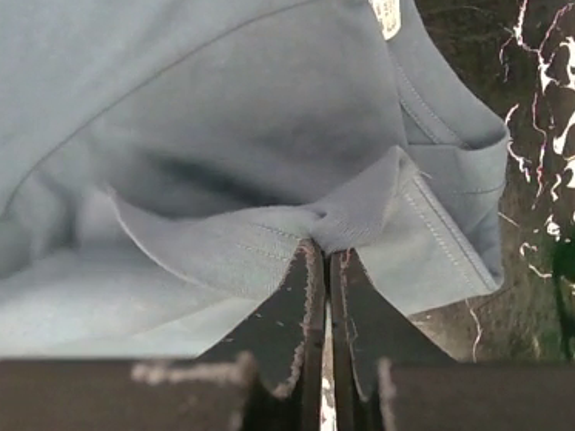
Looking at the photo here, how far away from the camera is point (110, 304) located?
27.9cm

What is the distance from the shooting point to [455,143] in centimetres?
29.5

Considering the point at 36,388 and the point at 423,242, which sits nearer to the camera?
the point at 36,388

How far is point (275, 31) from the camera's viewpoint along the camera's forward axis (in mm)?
305

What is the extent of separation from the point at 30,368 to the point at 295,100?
0.281 m

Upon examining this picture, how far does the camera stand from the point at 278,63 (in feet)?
1.006

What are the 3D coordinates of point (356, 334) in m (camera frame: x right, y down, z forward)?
(0.010, 0.018, 0.091)

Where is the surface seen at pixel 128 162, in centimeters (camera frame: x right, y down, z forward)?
(-8.2, -2.8, 31.8)

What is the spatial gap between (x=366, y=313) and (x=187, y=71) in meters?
0.239

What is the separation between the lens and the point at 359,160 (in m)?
0.303

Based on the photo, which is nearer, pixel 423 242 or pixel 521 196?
pixel 423 242

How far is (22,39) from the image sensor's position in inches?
12.46

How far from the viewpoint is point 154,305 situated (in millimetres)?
273

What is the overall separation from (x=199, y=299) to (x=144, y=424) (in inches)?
9.25

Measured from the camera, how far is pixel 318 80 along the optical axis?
305 millimetres

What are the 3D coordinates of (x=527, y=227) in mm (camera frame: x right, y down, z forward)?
(126, 6, 309)

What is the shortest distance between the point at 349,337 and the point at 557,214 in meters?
0.254

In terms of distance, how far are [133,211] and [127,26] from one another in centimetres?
9.6

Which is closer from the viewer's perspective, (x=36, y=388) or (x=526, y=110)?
(x=36, y=388)

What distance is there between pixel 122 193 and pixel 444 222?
0.540 feet

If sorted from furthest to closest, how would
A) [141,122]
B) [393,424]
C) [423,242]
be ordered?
[141,122] > [423,242] > [393,424]

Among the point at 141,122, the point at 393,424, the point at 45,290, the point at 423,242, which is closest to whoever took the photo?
the point at 393,424

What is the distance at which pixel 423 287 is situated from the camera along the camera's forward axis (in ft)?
0.906
